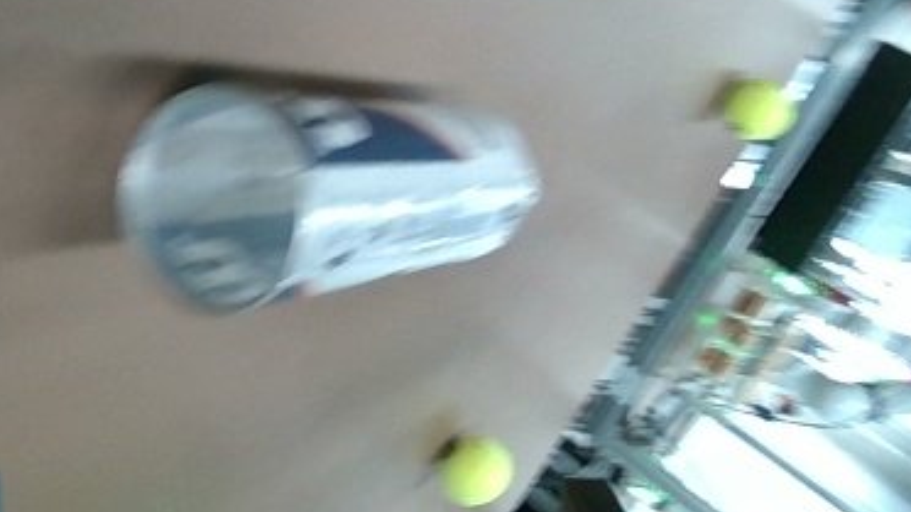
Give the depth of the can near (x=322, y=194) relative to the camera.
30.1 cm, roughly.
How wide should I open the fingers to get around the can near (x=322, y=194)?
7.1 cm wide.
